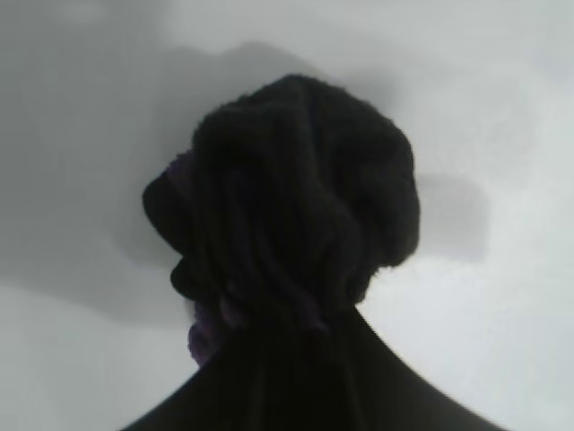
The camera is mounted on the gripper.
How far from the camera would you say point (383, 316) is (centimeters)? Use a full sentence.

In camera coordinates, point (383, 316) has a depth of 14.3 cm.

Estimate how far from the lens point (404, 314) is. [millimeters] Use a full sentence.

Along the camera's viewing axis, point (404, 314) is 143 mm out.

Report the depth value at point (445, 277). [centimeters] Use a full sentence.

Point (445, 277) lies at roughly 14.0 cm from the camera.

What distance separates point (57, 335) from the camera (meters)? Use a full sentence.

Looking through the camera, point (57, 335) is about 0.138 m away.

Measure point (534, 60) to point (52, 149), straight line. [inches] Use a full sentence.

From point (534, 60) to point (52, 149) it is 5.1 in.

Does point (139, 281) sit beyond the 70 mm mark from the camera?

yep

